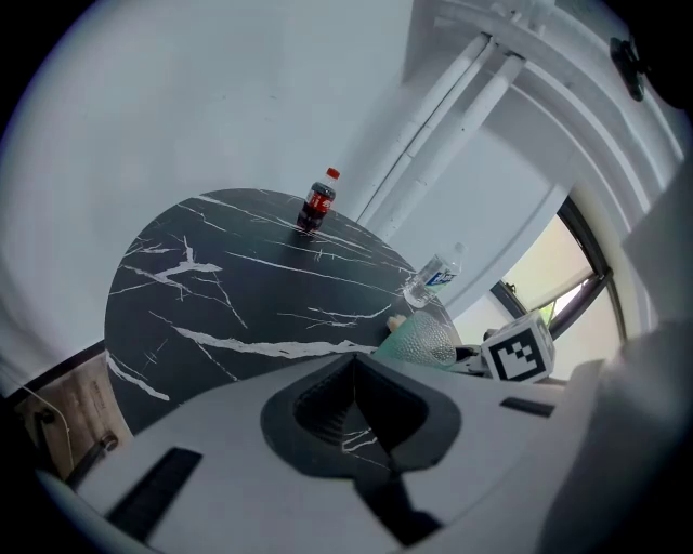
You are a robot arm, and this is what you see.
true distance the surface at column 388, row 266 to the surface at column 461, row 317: 102.5 centimeters
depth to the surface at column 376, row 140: 67.9 centimeters
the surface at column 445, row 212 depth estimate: 72.2 centimeters
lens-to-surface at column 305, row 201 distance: 36.0 centimeters
